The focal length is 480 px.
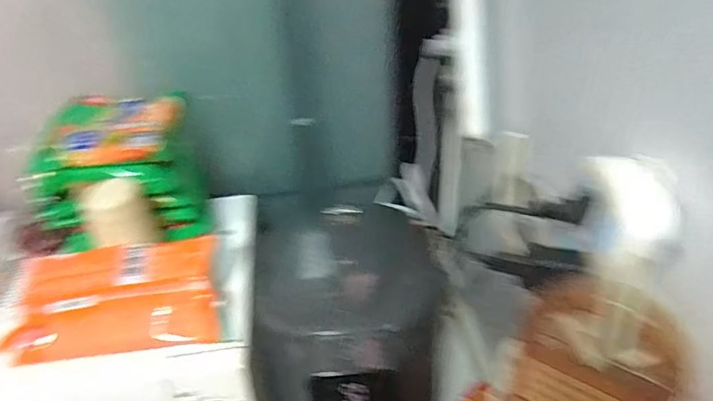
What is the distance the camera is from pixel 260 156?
0.87 meters

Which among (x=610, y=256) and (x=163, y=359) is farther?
(x=163, y=359)

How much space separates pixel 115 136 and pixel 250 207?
9.81 inches

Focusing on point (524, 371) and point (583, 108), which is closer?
point (524, 371)

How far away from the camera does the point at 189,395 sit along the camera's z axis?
19.46 inches

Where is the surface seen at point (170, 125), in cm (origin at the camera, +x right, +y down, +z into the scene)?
(-22.4, -9.1, 56.6)

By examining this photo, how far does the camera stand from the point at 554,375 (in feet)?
1.19

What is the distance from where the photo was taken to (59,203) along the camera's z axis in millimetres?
567

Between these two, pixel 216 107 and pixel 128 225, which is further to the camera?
pixel 216 107

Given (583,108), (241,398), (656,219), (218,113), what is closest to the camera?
(656,219)

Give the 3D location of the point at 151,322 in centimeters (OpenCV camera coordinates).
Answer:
(-21.9, 13.0, 50.6)

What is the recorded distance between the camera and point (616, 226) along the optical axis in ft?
1.05

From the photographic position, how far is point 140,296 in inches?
20.03

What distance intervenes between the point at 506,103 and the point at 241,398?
18.21 inches

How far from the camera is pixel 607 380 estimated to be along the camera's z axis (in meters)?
0.34

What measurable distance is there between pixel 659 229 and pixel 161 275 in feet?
1.52

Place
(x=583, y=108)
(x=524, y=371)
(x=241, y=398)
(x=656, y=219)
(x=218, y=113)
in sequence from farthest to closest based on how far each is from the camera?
(x=218, y=113) → (x=583, y=108) → (x=241, y=398) → (x=524, y=371) → (x=656, y=219)

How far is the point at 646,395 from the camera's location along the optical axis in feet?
1.07

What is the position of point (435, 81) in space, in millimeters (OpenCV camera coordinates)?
(105, -160, 647)

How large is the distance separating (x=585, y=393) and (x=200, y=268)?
0.40m

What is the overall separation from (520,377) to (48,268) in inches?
19.91

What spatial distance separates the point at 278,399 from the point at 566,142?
1.498ft

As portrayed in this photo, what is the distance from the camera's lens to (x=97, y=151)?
547 mm
